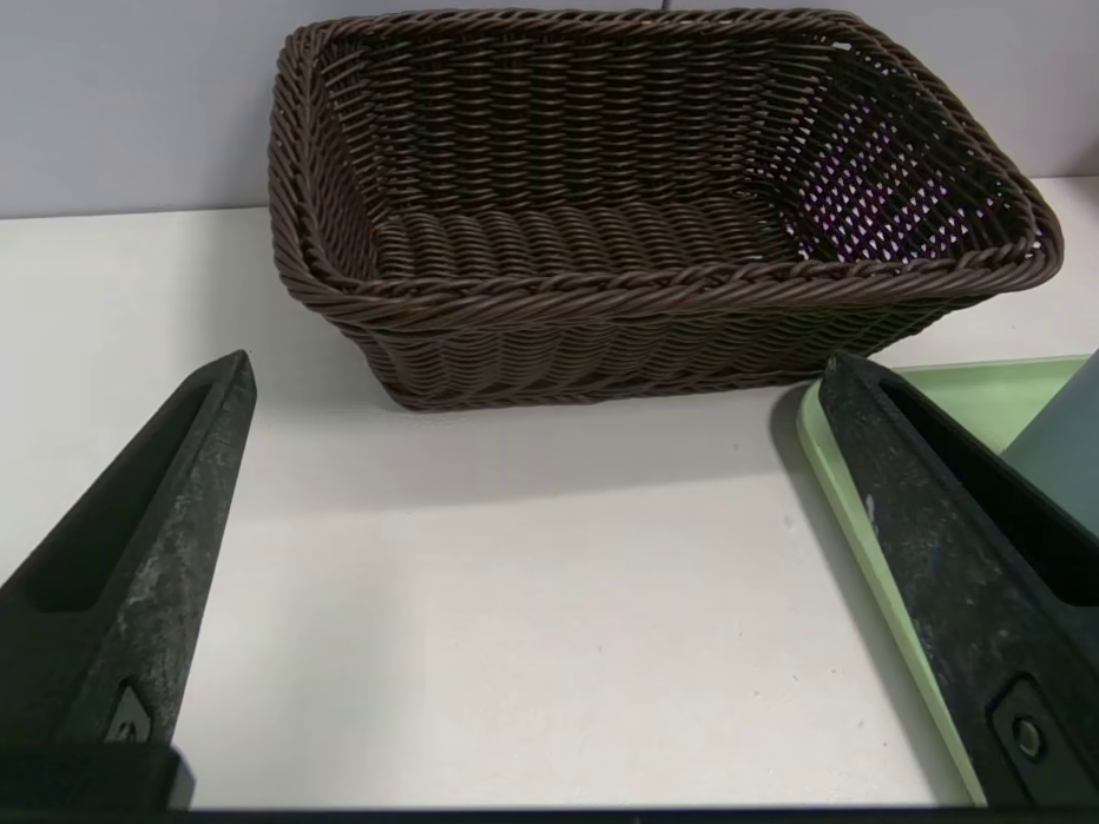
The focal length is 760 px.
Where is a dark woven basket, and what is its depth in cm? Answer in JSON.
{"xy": [636, 203], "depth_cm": 42.4}
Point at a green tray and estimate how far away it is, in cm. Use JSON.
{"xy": [992, 395], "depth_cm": 35.3}
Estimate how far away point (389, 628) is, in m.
0.28
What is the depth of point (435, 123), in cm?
38.6
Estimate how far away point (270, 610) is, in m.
0.28
